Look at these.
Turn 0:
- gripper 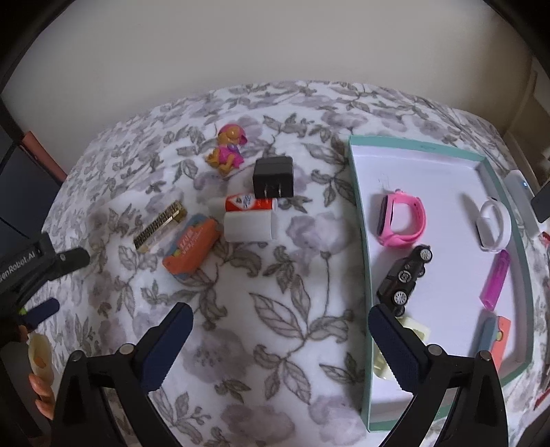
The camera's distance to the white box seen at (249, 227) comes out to 172 millimetres.
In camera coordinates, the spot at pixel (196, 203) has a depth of 244 millimetres.
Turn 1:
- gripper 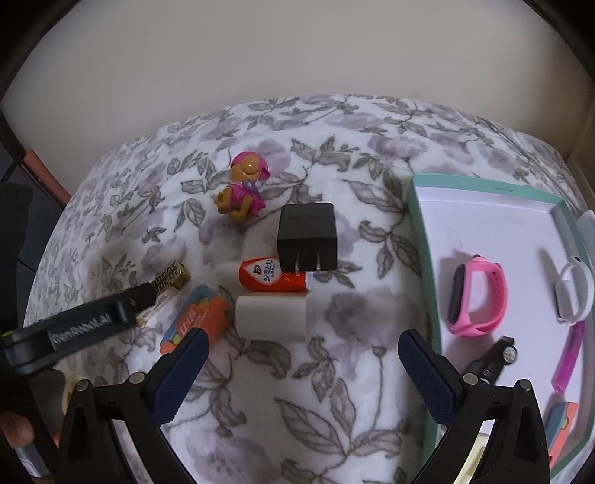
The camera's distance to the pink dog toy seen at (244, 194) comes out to 198 millimetres.
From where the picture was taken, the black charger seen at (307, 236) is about 137 millimetres away.
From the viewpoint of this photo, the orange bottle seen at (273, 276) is 159 millimetres away.
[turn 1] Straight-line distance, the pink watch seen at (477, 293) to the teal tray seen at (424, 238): 66 millimetres.
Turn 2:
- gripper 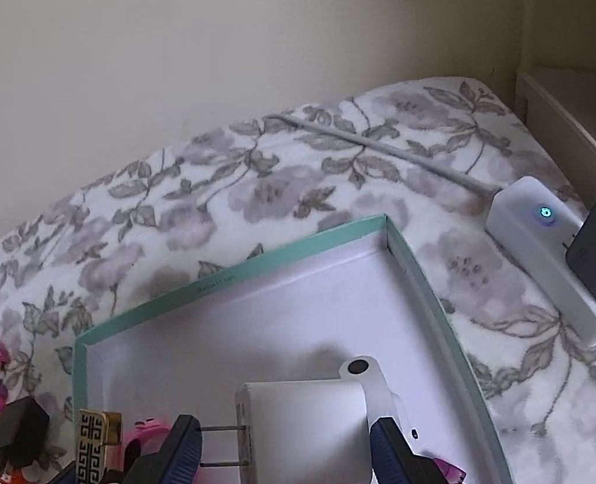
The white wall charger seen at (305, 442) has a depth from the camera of 97 millimetres.
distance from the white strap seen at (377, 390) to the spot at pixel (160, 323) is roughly 156 millimetres
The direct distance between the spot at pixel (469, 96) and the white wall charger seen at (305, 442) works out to 366 millimetres.
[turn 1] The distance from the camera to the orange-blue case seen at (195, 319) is 152 millimetres.
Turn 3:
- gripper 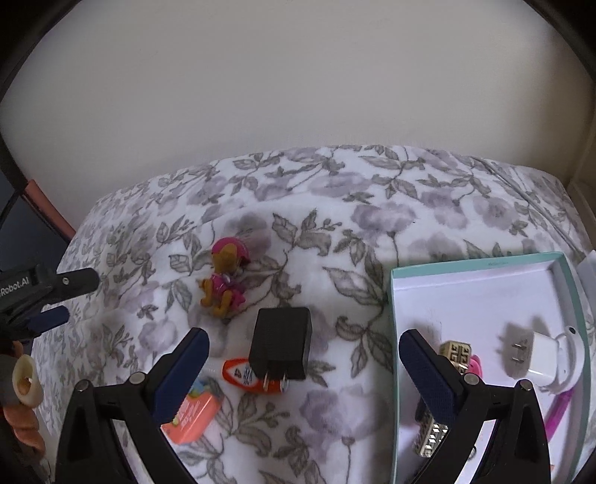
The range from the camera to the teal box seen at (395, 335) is 147 millimetres.
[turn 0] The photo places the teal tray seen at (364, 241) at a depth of 166 millimetres.
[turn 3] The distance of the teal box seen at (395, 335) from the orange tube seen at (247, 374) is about 114 millimetres.
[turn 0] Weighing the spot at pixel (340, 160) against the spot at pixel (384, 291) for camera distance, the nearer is the spot at pixel (384, 291).
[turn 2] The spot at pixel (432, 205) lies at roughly 251 millimetres from the camera.
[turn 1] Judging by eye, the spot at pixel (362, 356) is 142 millimetres from the camera.
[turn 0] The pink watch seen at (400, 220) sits 190 millimetres from the camera.
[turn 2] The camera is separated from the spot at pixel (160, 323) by 228 millimetres.
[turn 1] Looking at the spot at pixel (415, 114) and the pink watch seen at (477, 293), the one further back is the spot at pixel (415, 114).
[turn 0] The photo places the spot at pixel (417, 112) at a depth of 261 millimetres.
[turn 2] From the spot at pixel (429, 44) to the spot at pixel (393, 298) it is 309 millimetres.
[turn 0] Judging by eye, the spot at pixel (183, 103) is 386 millimetres from the camera.
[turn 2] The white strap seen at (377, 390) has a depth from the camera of 138 millimetres.
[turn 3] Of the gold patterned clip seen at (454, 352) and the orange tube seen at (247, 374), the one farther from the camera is the orange tube.
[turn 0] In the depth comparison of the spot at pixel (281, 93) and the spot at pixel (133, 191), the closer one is the spot at pixel (133, 191).
